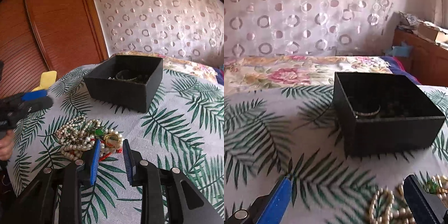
How far is pixel (242, 23) from me, looking through this camera? Tell me briefly.
Looking through the camera, pixel (242, 23) is about 1604 millimetres away.

whats closer to the camera the floral quilt @ (290, 74) or the black open box @ (389, 120)
Use a full sentence.
Comparing the floral quilt @ (290, 74) with the black open box @ (389, 120), the nearer to the camera is the black open box.

I'd like the distance from the camera to pixel (229, 99). Use a full sentence.
From where the picture was taken, pixel (229, 99) is about 303 millimetres away.

How far from the camera would you say pixel (248, 176) is? Tell me briefly.
The range from the camera to pixel (248, 176) is 175 millimetres.

Along the viewing direction, how far away is pixel (394, 34)? Tell me briefly.
The distance from the camera to pixel (394, 34) is 2091 millimetres.

pixel (320, 218) or pixel (386, 8) nearer to camera
Use a full sentence.
Between pixel (386, 8) and pixel (320, 218), the nearer to the camera turns out to be pixel (320, 218).

How far from the camera would you say pixel (372, 12) is? Use a full sentence.
Relative to the camera, pixel (372, 12) sits at a depth of 1868 millimetres.

What's the distance between the floral quilt @ (290, 74) and pixel (386, 8)? Use a full sentence.
The vector from the floral quilt @ (290, 74) to pixel (386, 8) has a length of 1567 millimetres.

